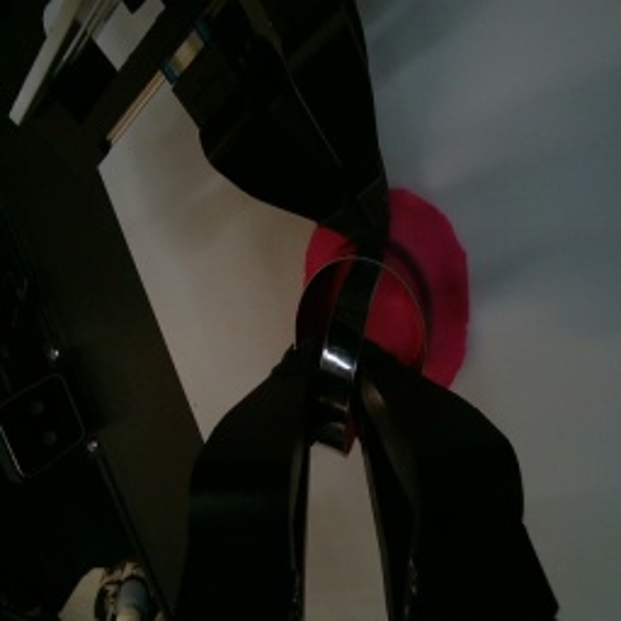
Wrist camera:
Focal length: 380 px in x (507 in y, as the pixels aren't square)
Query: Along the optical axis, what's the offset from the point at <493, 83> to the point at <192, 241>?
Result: It's 7 cm farther away.
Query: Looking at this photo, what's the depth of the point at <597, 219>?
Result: Roughly 15 cm from the viewpoint.
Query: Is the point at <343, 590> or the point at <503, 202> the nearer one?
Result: It looks like the point at <503, 202> is nearer.
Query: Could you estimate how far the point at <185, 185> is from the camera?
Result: Its depth is about 22 cm.
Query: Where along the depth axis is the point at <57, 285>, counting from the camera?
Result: Roughly 28 cm.
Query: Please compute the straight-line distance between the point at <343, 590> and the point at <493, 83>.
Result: It comes to 23 cm.
